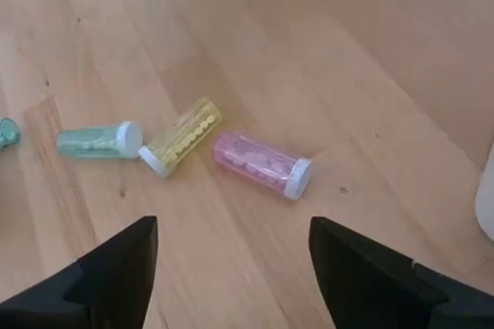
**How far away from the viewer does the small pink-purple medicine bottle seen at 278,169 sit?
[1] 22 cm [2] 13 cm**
1

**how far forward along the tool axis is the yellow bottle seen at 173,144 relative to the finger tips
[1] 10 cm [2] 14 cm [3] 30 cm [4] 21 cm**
2

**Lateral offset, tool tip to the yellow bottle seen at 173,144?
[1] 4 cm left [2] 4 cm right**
1

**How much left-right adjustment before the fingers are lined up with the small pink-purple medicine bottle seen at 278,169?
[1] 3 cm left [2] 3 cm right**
2

